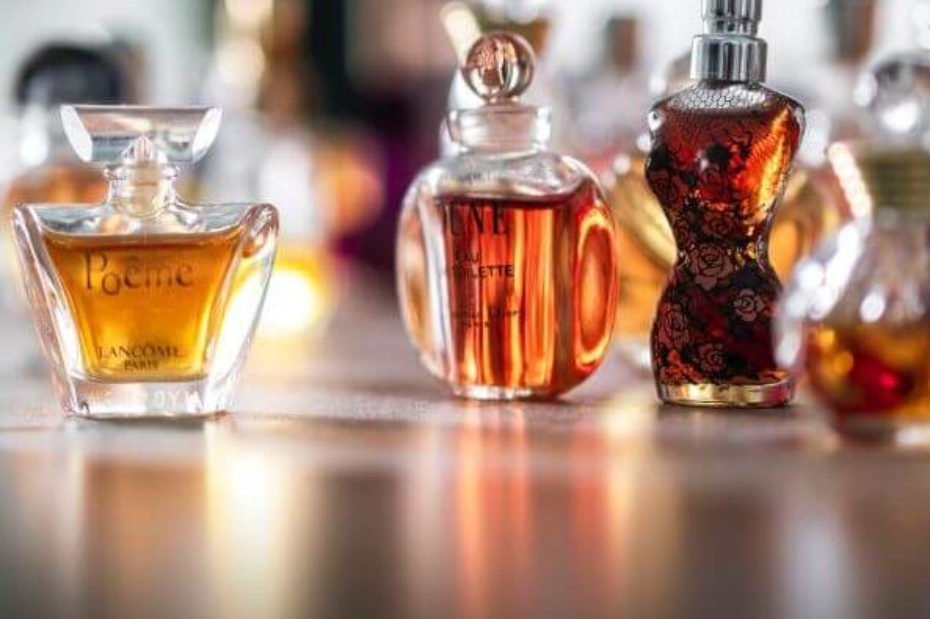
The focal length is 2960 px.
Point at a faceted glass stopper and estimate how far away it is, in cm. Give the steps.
Position in the image: (140, 133)
Edge pixels: (66, 132), (215, 133)
Size in pixels = √((215 − 66)² + (133 − 132)²) = 149 px
Physical size ≈ 2.1 cm
Distance from the camera = focal length × physical size ÷ size in pixels = 2960 × 2.1 ÷ 149 = 41.7 cm
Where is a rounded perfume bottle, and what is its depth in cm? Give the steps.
Position in the image: (911, 298)
Edge pixels: (893, 63), (924, 448)
Size in pixels = √((924 − 893)² + (448 − 63)²) = 386 px
Physical size ≈ 4.9 cm
Distance from the camera = focal length × physical size ÷ size in pixels = 2960 × 4.9 ÷ 386 = 37.6 cm
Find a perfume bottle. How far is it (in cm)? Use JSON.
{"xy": [722, 209], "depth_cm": 42.5}
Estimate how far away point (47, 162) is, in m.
0.553
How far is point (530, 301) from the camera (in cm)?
43.8
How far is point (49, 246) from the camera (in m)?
0.422
